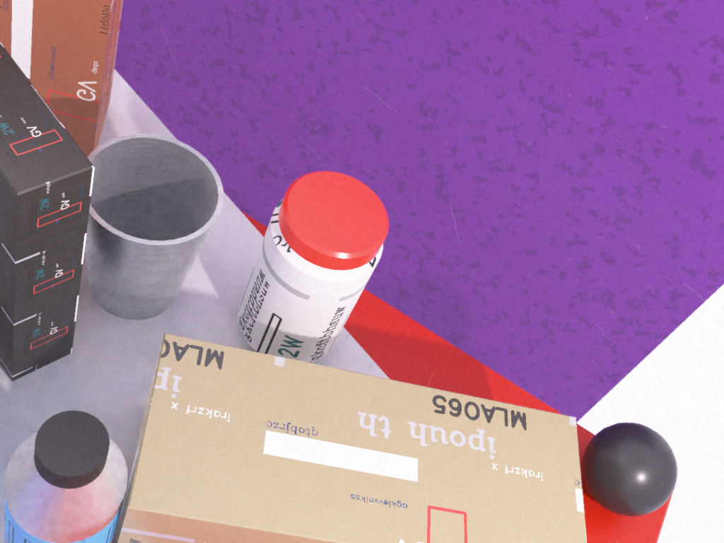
As for the cup located at x=150, y=208 and the bottle located at x=65, y=483, the farther away is the cup.
In the comparison between point x=276, y=348 and point x=277, y=190, the closer to the camera is point x=276, y=348.
From the lens, the jar located at x=312, y=266 is about 51.2 cm away.
From the look of it, the ball located at x=629, y=469 is 56.5 cm from the camera.
